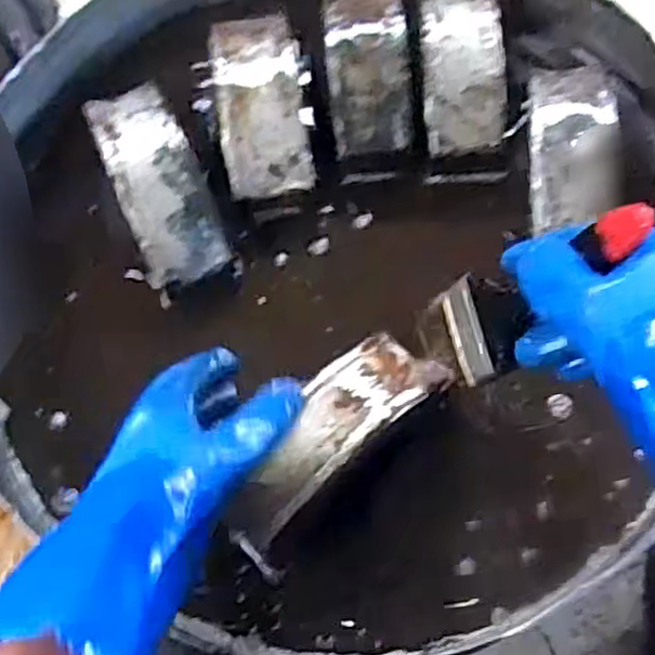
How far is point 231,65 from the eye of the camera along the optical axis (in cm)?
64.0

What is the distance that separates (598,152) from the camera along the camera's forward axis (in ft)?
1.899

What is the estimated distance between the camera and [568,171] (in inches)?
22.88

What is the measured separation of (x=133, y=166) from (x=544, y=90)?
1.022 feet

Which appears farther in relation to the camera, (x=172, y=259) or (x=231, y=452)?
(x=172, y=259)

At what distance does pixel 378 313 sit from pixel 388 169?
0.418 feet

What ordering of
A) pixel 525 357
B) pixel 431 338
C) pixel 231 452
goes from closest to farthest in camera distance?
1. pixel 231 452
2. pixel 525 357
3. pixel 431 338

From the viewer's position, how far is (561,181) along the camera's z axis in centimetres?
58.0

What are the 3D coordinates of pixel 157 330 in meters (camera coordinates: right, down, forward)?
(-0.134, 0.005, 0.637)

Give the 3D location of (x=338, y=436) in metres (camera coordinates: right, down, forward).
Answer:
(0.007, 0.071, 0.497)

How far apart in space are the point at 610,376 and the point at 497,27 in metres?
0.351

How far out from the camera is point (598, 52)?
0.659 metres

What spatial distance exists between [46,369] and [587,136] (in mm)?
437

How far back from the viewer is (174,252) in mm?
598

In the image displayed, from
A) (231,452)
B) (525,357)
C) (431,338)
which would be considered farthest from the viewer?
(431,338)

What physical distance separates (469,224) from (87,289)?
0.305 meters

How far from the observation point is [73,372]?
618 millimetres

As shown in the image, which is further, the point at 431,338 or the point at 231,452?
the point at 431,338

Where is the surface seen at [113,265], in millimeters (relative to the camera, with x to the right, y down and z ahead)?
(-170, -46, 650)

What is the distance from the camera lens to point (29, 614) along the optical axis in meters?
0.324

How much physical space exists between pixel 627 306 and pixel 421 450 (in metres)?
0.245

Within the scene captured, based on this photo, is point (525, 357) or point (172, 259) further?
point (172, 259)

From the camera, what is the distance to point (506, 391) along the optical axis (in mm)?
573
